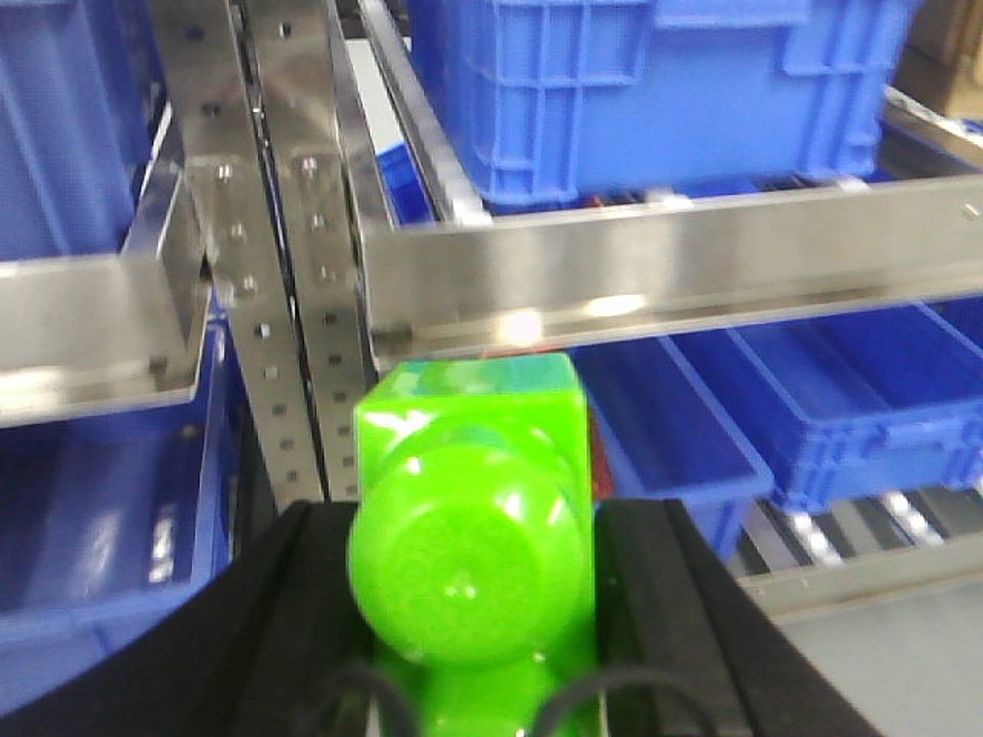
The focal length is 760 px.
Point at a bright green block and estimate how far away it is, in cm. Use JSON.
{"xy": [472, 544], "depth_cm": 8.6}
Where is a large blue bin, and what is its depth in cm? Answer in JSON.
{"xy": [564, 99], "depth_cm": 50.8}
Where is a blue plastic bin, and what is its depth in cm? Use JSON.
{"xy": [673, 446], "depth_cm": 109.7}
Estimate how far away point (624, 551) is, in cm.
9.4
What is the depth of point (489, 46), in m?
0.494
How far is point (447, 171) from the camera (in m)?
0.602
